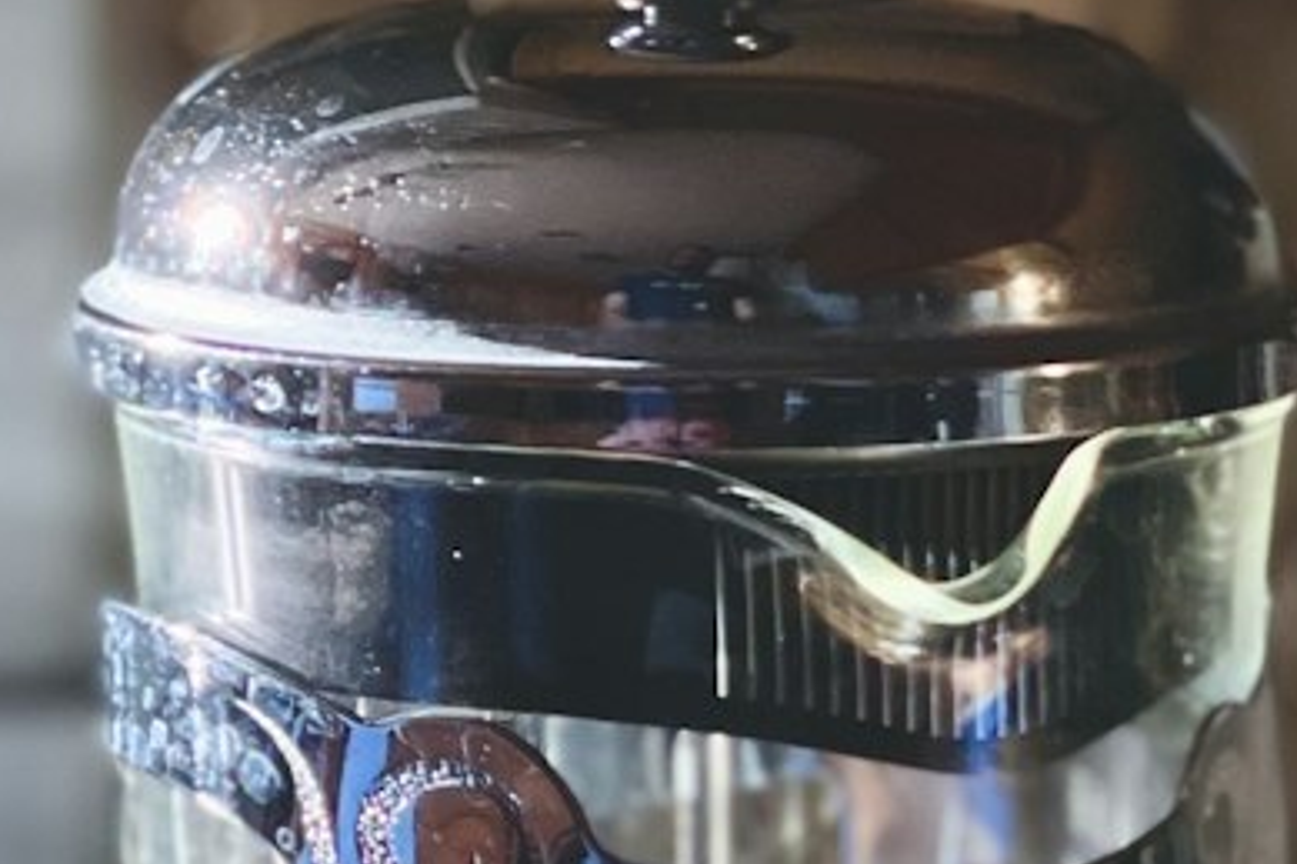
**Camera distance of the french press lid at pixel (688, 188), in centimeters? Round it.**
68 cm

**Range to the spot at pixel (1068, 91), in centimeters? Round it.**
70 cm

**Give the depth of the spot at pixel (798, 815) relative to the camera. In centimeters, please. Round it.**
78 cm

